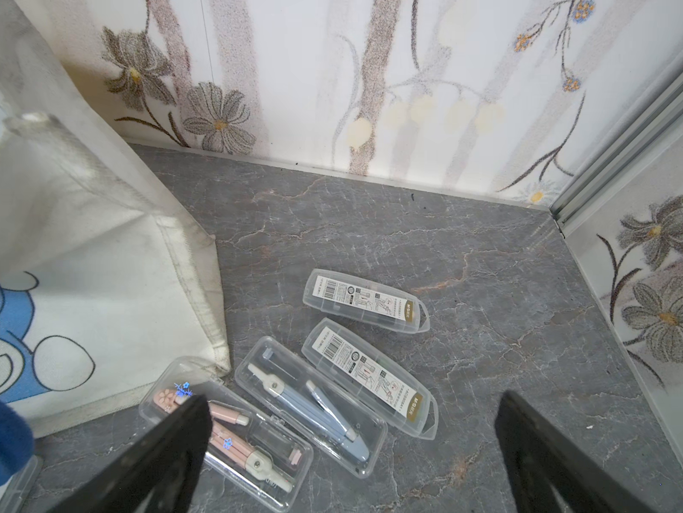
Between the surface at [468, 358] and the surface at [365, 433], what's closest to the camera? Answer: surface at [365, 433]
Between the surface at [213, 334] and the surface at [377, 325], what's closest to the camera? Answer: surface at [213, 334]
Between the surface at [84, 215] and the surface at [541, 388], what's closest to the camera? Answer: surface at [84, 215]
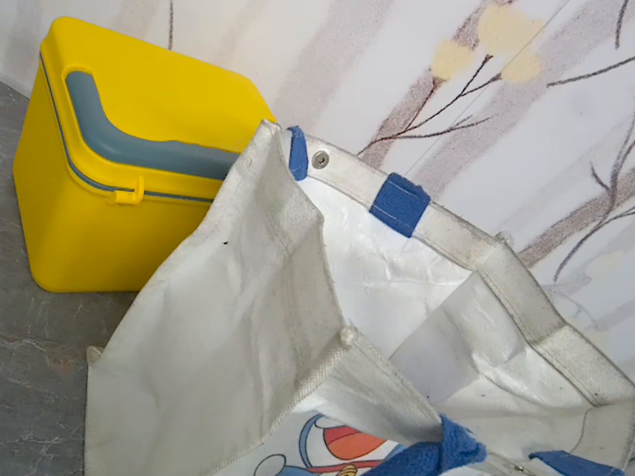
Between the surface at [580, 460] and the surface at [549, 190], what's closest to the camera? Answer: surface at [580, 460]
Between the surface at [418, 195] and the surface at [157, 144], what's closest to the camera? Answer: surface at [157, 144]
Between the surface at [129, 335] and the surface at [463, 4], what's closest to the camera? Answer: surface at [129, 335]
